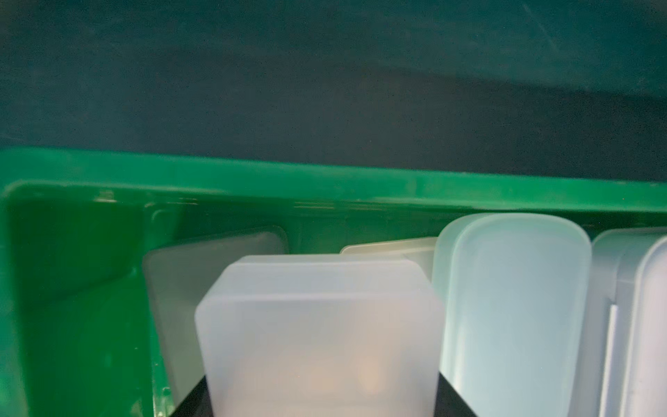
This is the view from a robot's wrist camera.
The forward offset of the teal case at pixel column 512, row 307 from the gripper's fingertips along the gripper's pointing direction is 0.021 m.
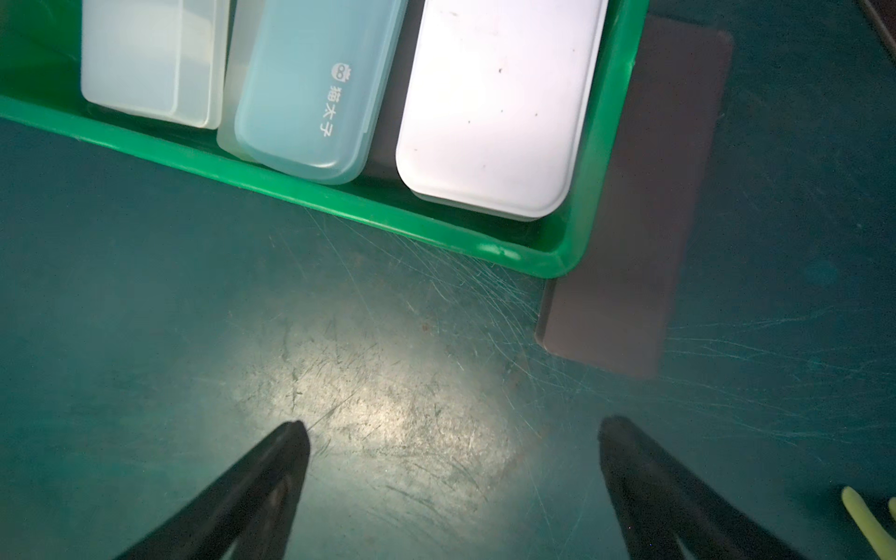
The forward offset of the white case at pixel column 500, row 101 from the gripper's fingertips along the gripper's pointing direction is 0.113 m.
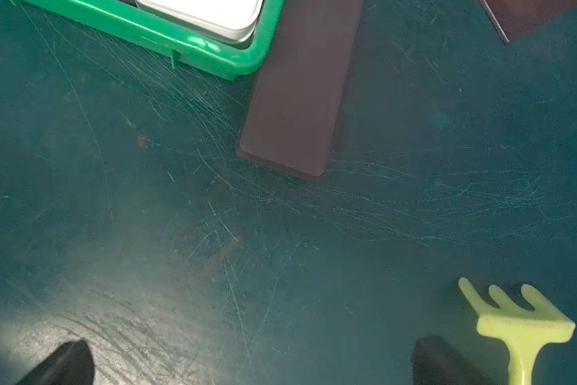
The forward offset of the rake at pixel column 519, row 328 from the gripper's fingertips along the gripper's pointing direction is 0.116 m.
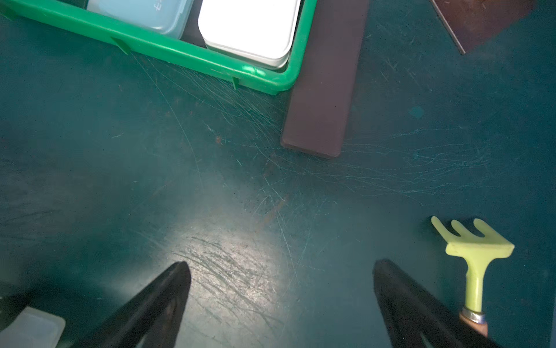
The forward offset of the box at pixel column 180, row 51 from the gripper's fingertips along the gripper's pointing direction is 0.130 m.
